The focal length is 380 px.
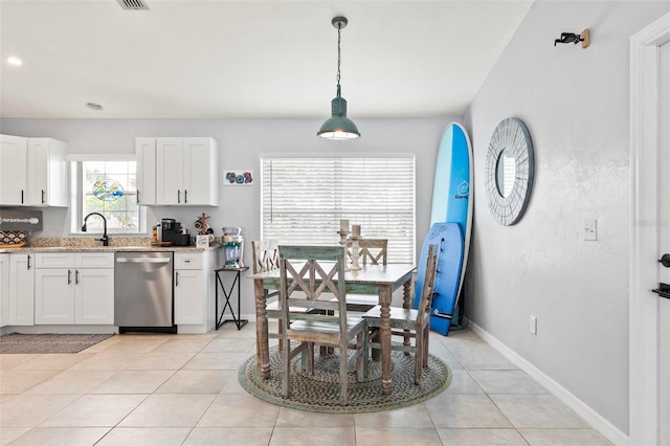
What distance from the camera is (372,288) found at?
8.93 feet

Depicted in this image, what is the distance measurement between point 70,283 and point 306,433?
3.52 metres

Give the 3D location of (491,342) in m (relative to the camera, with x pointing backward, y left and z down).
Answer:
(-3.77, -1.54, 1.18)

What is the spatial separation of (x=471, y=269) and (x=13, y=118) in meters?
5.94

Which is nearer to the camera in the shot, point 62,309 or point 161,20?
point 161,20

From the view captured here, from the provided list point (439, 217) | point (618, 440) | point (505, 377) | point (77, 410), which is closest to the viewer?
point (618, 440)

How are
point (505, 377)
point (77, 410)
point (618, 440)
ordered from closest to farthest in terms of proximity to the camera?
1. point (618, 440)
2. point (77, 410)
3. point (505, 377)

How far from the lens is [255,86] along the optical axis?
4.16 metres

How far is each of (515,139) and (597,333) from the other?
168 centimetres

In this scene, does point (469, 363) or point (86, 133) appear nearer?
point (469, 363)

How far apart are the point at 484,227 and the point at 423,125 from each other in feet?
5.30

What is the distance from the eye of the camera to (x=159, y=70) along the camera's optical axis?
3.85 m

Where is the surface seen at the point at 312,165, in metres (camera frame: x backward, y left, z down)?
(-4.92, 0.29, -0.73)

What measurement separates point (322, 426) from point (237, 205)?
3.22 m

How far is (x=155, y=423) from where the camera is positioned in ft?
7.56

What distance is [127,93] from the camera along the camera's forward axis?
14.0 feet

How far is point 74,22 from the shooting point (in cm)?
317

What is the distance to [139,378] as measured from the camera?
3.01 metres

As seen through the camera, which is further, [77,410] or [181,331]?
[181,331]

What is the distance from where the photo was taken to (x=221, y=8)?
3.03 meters

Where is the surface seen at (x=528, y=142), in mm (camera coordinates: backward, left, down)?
(-3020, -1522, -631)

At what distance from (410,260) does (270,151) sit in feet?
7.45

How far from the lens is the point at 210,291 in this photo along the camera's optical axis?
4.57 metres
